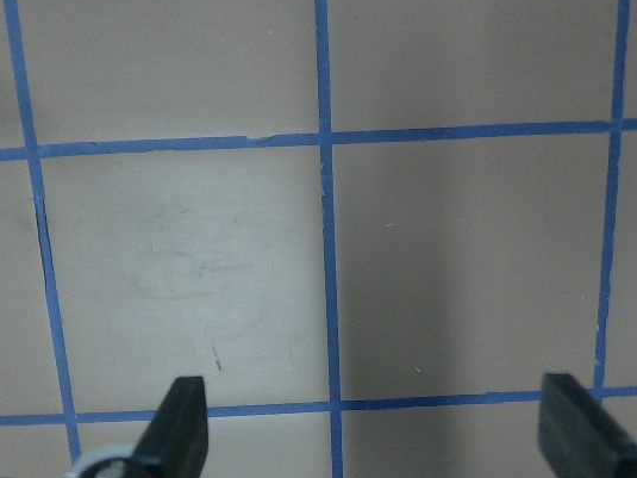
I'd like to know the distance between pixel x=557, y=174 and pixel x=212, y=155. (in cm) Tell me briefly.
The Euclidean distance from pixel x=557, y=174 to pixel x=212, y=155 measures 28.6 cm.
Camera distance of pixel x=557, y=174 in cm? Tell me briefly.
The camera sees pixel x=557, y=174 at a depth of 46.0 cm.
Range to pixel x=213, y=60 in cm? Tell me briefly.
The z-distance from the camera to pixel x=213, y=60 is 44.4 cm.
